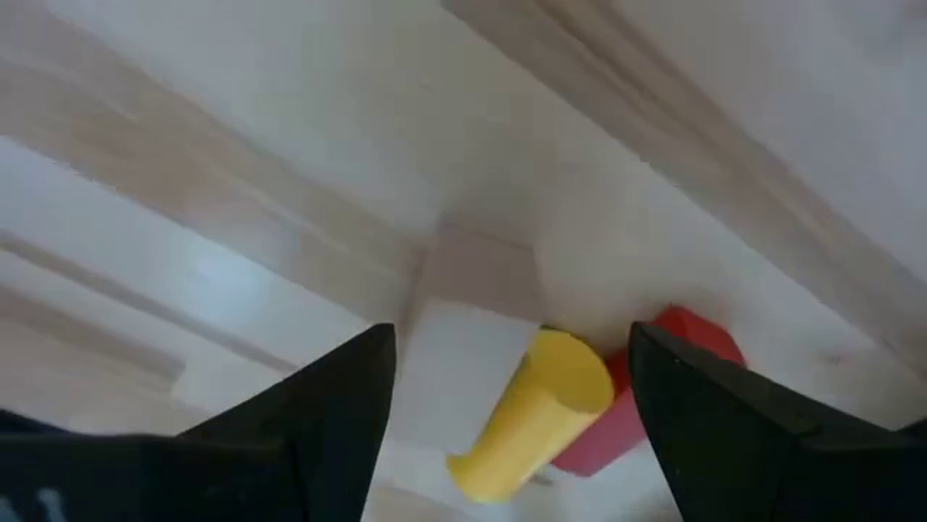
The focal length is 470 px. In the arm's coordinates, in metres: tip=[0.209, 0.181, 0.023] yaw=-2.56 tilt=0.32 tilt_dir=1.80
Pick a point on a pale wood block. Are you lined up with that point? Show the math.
Pale wood block: pixel (471, 313)
Spot straight below the gripper: (516, 324)
Offset right in the picture ≈ -0.011 m
Offset up in the picture ≈ 0.004 m
Picture right, in the arm's axes = (cos(yaw), sin(yaw)) = (cos(-2.56), sin(-2.56)) = (-0.836, -0.549)
Picture up, in the arm's axes = (-sin(yaw), cos(yaw)) = (0.549, -0.836)
Move = offset right × picture right + offset up × picture up = -0.011 × (-0.836, -0.549) + 0.004 × (0.549, -0.836) = (0.011, 0.003) m
New position = tip + move = (0.209, 0.181) + (0.011, 0.003) = (0.220, 0.184) m
Length of the move = √(0.011² + 0.003²) = 0.011 m
Lined up (within 0.02 m)? 0.011 < 0.02, so yes
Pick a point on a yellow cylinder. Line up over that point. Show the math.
Yellow cylinder: pixel (529, 413)
Spot straight below the gripper: (516, 324)
Offset right in the picture ≈ 0.006 m
Offset up in the picture ≈ -0.036 m
Picture right, in the arm's axes = (cos(yaw), sin(yaw)) = (cos(-2.56), sin(-2.56)) = (-0.836, -0.549)
Picture up, in the arm's axes = (-sin(yaw), cos(yaw)) = (0.549, -0.836)
Move = offset right × picture right + offset up × picture up = 0.006 × (-0.836, -0.549) + (-0.036) × (0.549, -0.836) = (-0.025, 0.027) m
New position = tip + move = (0.209, 0.181) + (-0.025, 0.027) = (0.184, 0.208) m
Length of the move = √((-0.025)² + 0.027²) = 0.037 m
Already lined up (within 0.02 m)? 0.037 ≥ 0.02, so no
